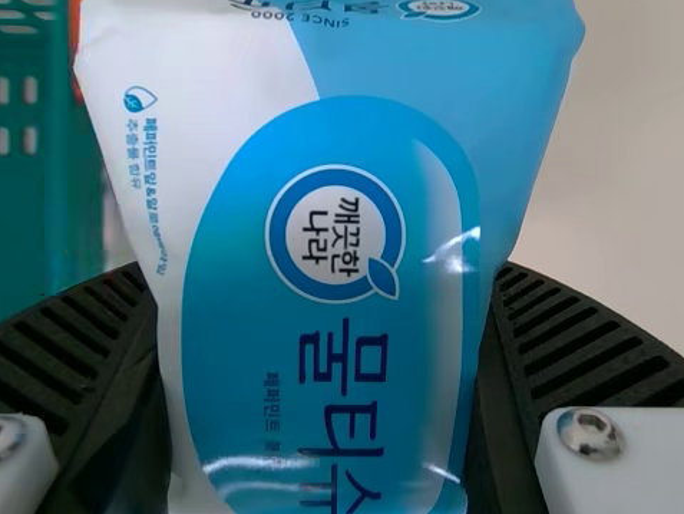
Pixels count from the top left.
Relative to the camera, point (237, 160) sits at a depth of 0.087 meters.
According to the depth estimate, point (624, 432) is 0.065 meters from the camera.
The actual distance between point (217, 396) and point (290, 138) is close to 0.043 meters.
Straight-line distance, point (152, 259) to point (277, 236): 0.021 meters.
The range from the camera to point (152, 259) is 0.092 meters.
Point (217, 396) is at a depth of 0.093 meters.
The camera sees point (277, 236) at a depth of 0.088 meters.
